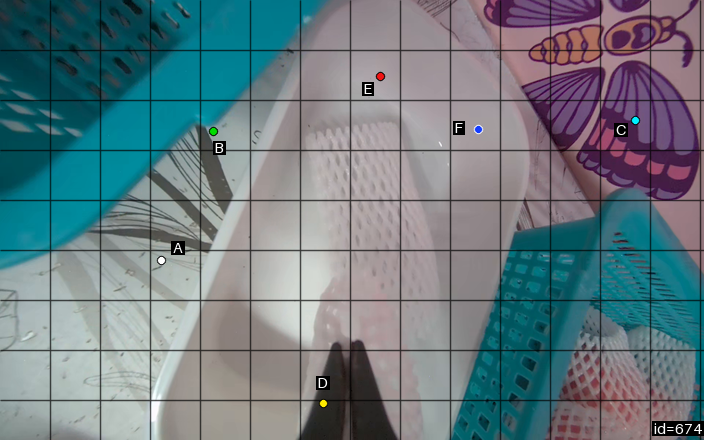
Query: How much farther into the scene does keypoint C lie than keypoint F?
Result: 3 inches.
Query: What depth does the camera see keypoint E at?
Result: 7 inches.
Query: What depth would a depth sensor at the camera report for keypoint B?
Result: 6 inches.
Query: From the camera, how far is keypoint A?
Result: 6 inches.
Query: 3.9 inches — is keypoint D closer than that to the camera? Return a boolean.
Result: True
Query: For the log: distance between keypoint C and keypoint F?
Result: 8 inches.
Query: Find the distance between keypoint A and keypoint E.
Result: 7 inches.
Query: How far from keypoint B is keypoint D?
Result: 6 inches.
